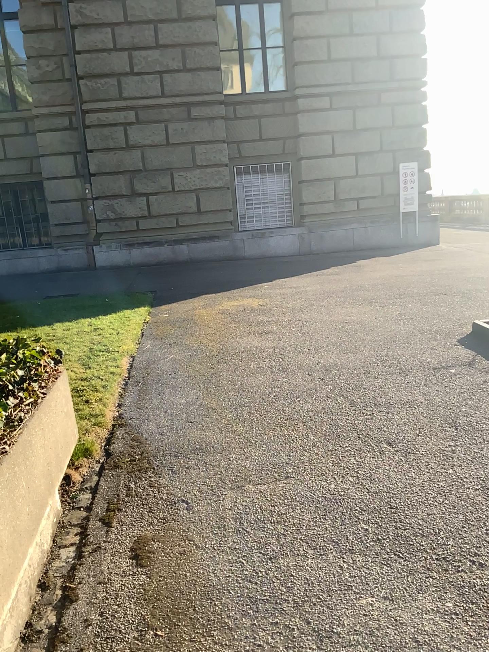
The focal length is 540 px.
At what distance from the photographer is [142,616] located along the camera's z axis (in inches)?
77.5

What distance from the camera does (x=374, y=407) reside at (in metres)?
3.52

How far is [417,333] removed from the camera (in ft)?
16.1

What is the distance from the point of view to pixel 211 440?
326 cm

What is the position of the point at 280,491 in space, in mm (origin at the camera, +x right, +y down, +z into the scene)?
(181, 852, 2670)

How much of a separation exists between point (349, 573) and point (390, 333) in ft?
10.3

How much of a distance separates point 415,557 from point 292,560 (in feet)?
1.59

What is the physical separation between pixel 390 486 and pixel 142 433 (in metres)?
1.56

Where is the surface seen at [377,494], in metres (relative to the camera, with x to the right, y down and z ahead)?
(0.64, 0.84, 2.59)

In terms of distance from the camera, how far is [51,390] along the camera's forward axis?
2.58 m

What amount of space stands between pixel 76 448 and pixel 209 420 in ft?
2.74

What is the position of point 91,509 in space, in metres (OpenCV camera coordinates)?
(-0.74, 0.93, 2.65)

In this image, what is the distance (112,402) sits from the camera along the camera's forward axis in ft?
12.6

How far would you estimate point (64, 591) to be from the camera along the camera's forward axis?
2.13 metres

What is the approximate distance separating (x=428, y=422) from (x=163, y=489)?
1.60 m

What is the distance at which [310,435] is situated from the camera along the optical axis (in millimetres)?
3219

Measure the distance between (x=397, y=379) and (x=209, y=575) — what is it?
2259 mm

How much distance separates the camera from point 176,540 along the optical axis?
2367 millimetres

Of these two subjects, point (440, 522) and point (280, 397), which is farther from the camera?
point (280, 397)
